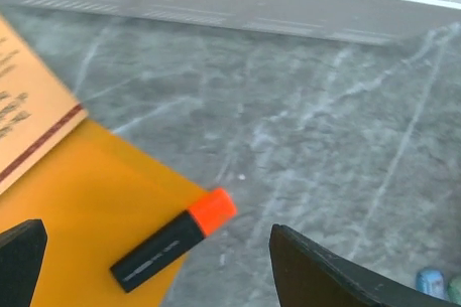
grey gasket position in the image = No grey gasket in this image.
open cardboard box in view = No.
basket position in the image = No basket in view.
